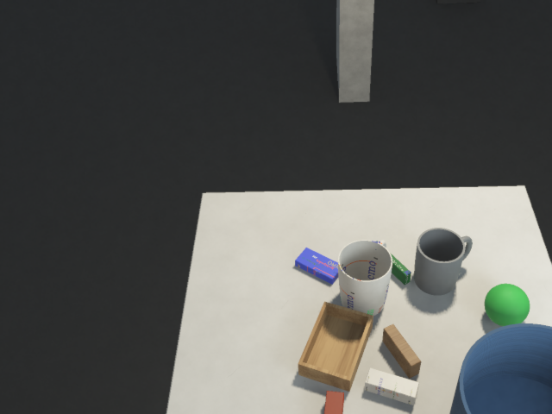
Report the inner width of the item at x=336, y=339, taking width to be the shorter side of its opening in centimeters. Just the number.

7.0

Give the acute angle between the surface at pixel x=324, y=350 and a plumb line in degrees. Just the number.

90

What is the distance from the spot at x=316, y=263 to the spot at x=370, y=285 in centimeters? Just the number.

15.5

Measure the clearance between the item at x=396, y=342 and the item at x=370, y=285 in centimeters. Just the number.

4.3

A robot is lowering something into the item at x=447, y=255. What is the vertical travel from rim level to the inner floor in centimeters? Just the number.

8.4

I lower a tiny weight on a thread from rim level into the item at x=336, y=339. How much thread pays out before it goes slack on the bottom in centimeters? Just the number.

2.7

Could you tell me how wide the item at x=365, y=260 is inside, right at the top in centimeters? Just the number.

8.0

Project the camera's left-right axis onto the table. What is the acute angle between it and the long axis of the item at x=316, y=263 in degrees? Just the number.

36

